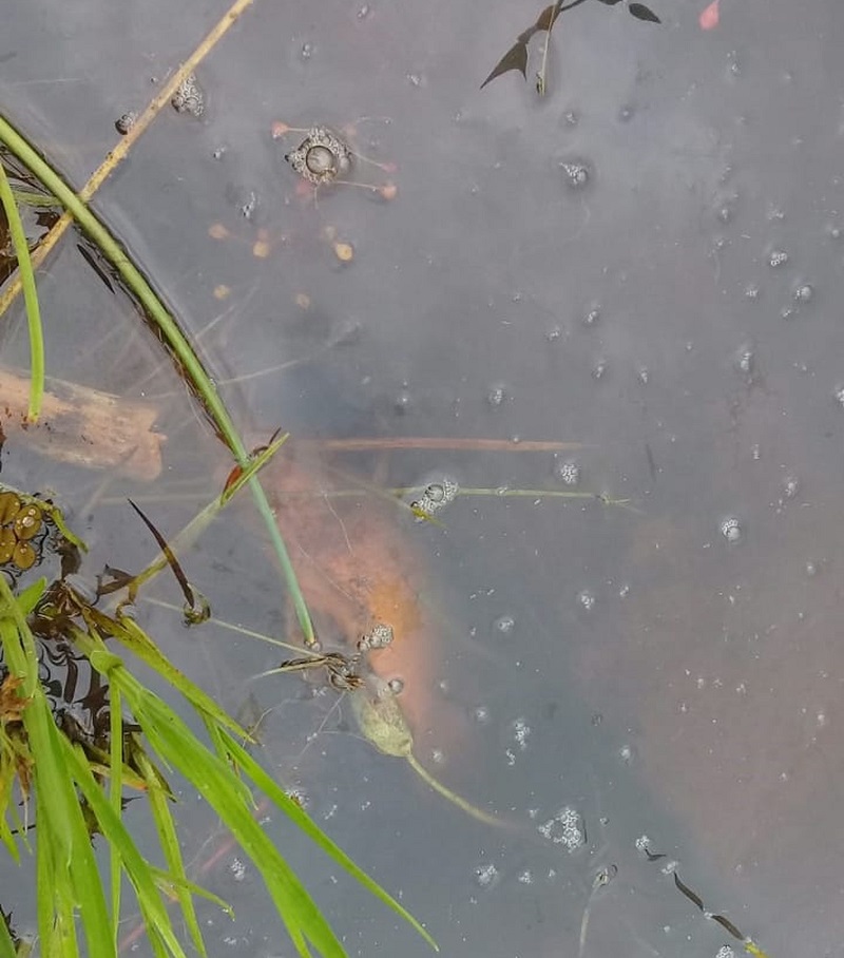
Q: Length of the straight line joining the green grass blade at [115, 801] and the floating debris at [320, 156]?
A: 21.7 cm or so.
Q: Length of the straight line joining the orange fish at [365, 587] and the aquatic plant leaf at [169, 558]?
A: 6.7 cm or so.
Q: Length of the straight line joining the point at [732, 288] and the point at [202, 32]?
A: 20.1 cm or so.
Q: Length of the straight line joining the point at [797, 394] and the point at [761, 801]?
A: 15.1 cm or so.
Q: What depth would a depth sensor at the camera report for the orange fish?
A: The orange fish sits about 49.0 cm away.
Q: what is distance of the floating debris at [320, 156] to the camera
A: Somewhere near 47.3 cm.
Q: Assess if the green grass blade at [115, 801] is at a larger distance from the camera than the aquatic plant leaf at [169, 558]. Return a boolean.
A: False
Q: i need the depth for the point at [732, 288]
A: The depth is 49.9 cm.
